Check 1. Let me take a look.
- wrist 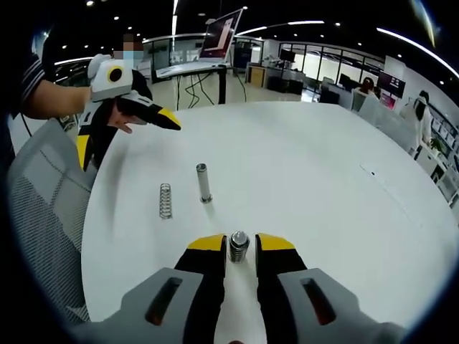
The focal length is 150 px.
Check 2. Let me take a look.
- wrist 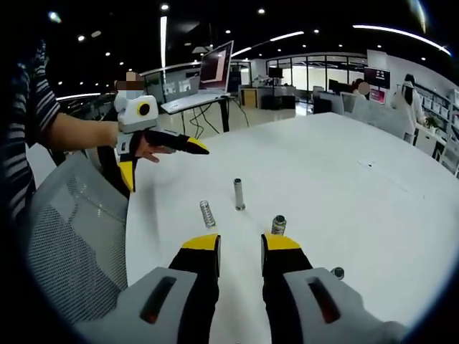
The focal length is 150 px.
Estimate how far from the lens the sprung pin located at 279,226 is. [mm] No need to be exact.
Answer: 151 mm
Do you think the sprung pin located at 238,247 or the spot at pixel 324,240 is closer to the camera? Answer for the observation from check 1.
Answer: The sprung pin located at 238,247
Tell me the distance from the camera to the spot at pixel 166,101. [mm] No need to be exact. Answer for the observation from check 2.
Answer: 4746 mm
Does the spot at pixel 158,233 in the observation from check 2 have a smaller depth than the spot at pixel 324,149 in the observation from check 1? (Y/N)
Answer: Y
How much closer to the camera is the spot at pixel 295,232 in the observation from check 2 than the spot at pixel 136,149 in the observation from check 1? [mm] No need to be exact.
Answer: 96 mm
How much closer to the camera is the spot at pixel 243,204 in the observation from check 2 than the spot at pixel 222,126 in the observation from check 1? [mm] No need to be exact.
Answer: 128 mm
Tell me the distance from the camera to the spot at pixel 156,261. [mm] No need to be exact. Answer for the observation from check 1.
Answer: 128 mm
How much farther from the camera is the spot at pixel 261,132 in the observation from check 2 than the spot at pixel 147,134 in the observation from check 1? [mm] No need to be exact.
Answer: 235 mm
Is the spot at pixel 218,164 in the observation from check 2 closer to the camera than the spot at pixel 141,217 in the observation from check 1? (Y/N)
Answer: N
